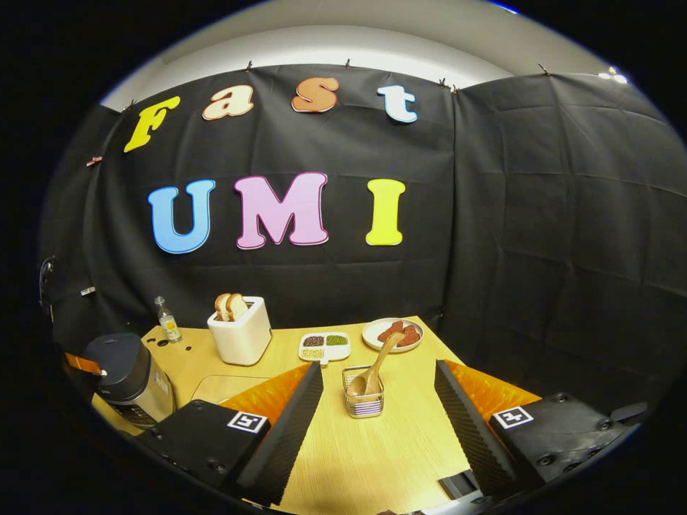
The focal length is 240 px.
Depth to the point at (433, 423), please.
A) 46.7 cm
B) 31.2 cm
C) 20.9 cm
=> B) 31.2 cm
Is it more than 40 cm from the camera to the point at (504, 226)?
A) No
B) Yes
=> B) Yes
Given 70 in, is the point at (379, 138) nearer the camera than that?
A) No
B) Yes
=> B) Yes
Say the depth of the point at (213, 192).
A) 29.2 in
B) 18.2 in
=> A) 29.2 in
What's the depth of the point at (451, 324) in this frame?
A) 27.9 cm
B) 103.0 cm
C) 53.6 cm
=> B) 103.0 cm
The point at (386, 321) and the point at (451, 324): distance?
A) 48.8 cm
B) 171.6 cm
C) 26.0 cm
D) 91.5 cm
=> A) 48.8 cm
